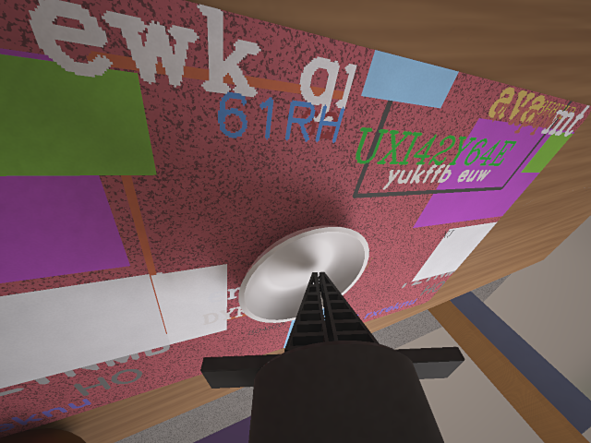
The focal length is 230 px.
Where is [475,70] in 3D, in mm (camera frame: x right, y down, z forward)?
(85, -72, 111)

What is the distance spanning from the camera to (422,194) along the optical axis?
15.5 centimetres

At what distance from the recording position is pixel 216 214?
10.6 centimetres

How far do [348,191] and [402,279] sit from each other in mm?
145

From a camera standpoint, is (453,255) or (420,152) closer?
(420,152)

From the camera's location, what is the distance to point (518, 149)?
164mm

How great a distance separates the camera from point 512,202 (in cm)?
21.3

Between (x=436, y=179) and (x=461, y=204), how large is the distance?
5.1 centimetres

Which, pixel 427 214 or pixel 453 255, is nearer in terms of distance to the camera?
pixel 427 214

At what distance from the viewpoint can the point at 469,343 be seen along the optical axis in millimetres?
1300

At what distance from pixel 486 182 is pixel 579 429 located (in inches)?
80.10

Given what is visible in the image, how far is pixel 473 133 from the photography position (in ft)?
0.448

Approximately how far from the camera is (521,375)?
1.107 meters

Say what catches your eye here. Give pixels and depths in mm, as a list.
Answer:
- bowl (295, 267): 146 mm

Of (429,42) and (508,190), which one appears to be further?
(508,190)

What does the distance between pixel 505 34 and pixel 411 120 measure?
0.052m

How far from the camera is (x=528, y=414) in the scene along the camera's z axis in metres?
1.088

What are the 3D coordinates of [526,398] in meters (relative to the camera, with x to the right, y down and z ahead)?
(1.070, 0.818, 1.080)
